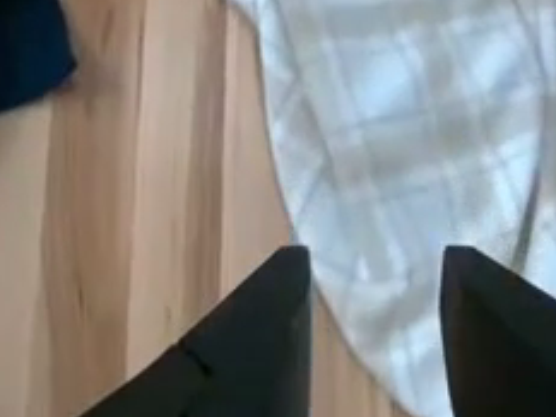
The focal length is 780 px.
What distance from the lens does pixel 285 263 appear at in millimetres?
101

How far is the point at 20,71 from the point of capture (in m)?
0.40

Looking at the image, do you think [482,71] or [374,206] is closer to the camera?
[374,206]

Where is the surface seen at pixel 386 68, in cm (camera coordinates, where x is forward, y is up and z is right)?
(40.7, 7.4, 5.8)

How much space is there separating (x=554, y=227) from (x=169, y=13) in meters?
0.24

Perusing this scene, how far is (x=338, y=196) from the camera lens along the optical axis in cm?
40.1

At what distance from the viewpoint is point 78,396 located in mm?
383

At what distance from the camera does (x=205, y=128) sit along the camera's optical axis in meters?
0.42

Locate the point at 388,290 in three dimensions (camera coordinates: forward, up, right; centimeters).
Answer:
(40.5, -4.2, 5.8)

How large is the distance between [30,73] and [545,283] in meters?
0.29

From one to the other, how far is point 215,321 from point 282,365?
0.035 ft

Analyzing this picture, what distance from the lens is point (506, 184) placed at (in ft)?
1.33

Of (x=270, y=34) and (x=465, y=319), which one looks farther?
(x=270, y=34)

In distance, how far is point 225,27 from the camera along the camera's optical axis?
1.411 feet

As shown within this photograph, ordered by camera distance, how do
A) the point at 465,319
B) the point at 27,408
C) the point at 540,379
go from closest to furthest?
the point at 540,379
the point at 465,319
the point at 27,408

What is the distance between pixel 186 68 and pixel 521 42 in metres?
0.19

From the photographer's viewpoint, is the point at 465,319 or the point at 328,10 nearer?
the point at 465,319

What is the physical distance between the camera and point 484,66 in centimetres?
42.6

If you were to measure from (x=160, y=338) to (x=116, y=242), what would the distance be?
0.05m

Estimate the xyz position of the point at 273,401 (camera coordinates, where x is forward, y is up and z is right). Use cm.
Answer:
(7.0, -1.7, 0.0)

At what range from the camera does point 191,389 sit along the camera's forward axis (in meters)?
0.07

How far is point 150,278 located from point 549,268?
0.670 ft

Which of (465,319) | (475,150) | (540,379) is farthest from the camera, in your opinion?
(475,150)
